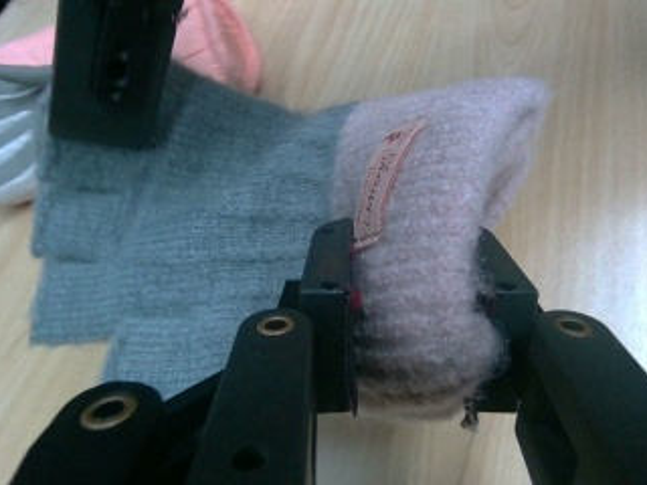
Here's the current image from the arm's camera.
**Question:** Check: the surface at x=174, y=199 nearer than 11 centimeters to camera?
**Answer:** no

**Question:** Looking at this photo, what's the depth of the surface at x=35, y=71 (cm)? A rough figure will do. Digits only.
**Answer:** 28

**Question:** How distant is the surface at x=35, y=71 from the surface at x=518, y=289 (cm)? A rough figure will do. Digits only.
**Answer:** 31

